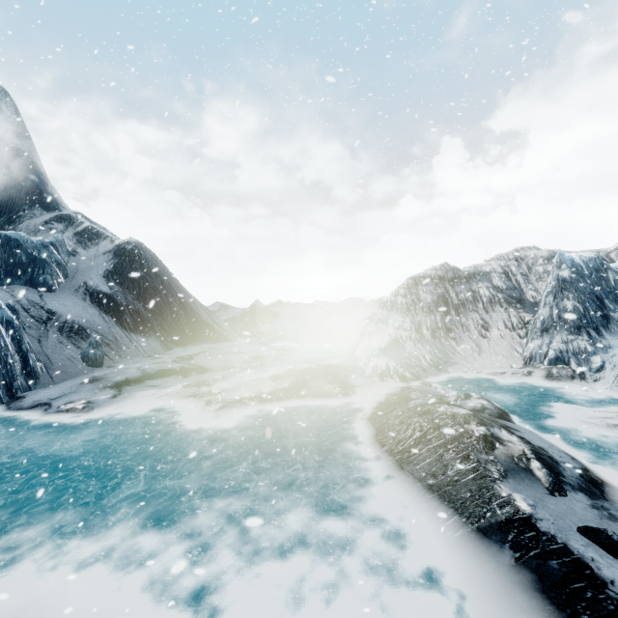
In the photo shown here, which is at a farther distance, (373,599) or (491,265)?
(491,265)

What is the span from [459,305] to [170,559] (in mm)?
16397

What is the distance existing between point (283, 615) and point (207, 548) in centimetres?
182

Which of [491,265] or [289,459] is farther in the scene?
[491,265]

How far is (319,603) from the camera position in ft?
13.6

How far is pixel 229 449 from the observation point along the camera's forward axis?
8.58 meters

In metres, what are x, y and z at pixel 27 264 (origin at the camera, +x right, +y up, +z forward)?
(-20.75, 3.31, 22.78)

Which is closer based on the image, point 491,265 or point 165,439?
point 165,439

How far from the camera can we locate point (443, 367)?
1399 centimetres

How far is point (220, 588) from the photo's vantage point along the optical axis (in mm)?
4457

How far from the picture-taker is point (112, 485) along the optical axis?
290 inches

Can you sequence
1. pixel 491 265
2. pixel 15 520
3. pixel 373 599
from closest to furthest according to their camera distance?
pixel 373 599, pixel 15 520, pixel 491 265

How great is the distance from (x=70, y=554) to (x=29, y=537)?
52.7 inches

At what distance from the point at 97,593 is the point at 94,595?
1.5 inches

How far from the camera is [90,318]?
72.2ft

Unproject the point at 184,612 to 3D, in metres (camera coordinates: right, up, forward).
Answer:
(-1.66, -4.06, 4.13)

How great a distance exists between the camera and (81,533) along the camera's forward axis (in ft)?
19.0

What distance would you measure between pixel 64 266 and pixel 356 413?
87.6 ft

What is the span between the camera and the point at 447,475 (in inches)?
233

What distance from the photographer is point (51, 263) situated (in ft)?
77.6

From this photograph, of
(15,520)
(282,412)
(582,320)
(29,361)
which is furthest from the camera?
(29,361)

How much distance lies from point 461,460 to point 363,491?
204 cm

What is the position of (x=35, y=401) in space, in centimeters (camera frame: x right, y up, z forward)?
(-1211, -408, 1366)
